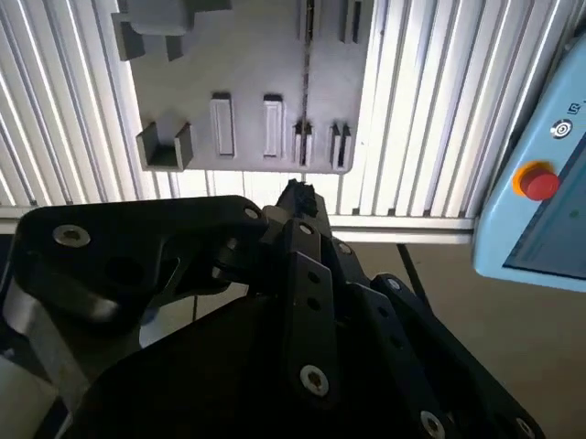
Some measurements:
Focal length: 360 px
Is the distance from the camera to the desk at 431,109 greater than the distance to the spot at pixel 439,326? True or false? True
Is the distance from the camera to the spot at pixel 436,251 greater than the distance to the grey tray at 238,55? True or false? True
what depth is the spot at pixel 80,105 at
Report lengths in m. Roughly 0.344 metres from the viewpoint.
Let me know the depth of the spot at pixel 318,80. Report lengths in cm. The depth is 32.2 centimetres.
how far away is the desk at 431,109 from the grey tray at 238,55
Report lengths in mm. Roughly 187 millimetres.
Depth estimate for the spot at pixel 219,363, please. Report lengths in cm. Depth: 6.6 centimetres.
